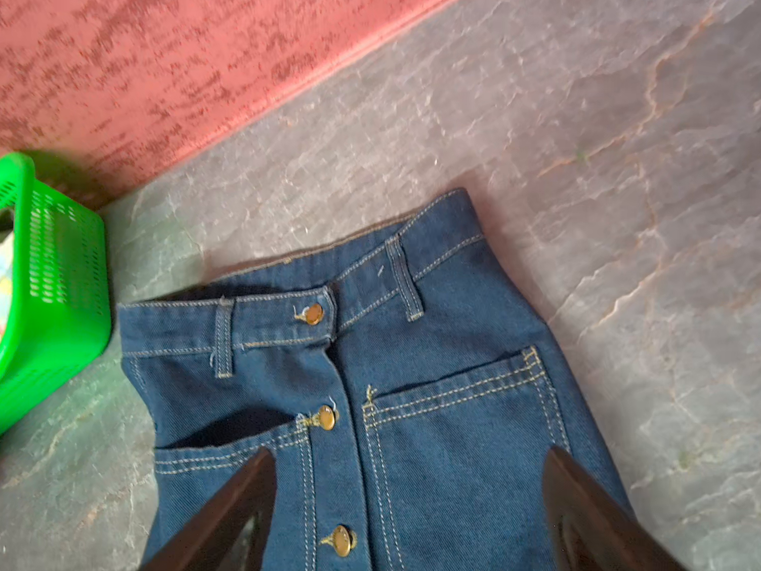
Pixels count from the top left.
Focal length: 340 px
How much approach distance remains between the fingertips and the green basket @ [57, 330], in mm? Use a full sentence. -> The green basket @ [57, 330] lies ahead of the gripper tips, along the gripper axis, by 221 millimeters.
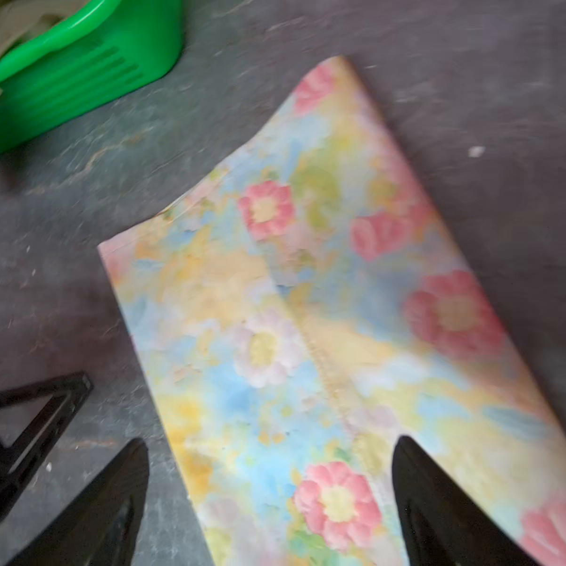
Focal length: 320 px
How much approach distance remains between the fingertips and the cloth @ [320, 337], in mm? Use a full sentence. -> The cloth @ [320, 337] lies ahead of the gripper tips, along the gripper axis, by 110 millimeters.
